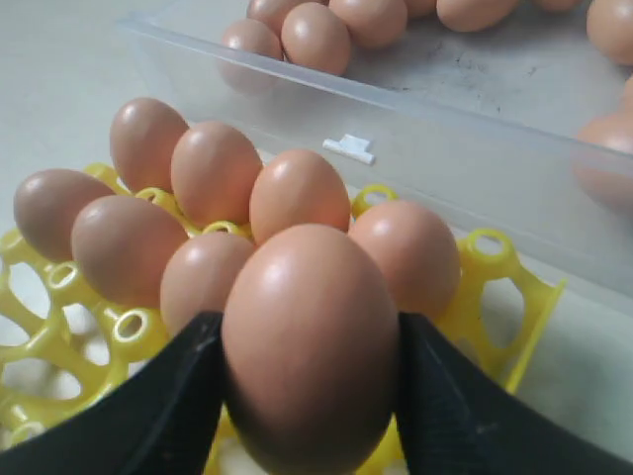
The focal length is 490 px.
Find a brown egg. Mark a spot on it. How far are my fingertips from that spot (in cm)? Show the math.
Where the fingertips would meet: at (312, 346), depth ≈ 12.0 cm
Brown egg: at (311, 324), depth ≈ 9.9 cm
Ahead = object depth - fingertip depth = 9.9 - 12.0 = -2.1 cm
Right of the fingertips ≈ 0.0 cm
Down from the fingertips ≈ -1.0 cm
Distance = sqrt(ahead^2 + right^2 + down^2) = sqrt((-2.1)^2 + 0.0^2 + (-1.0)^2) = 2.3 cm
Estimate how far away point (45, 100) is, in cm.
40.3
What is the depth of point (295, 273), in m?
0.104
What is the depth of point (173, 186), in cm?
22.2
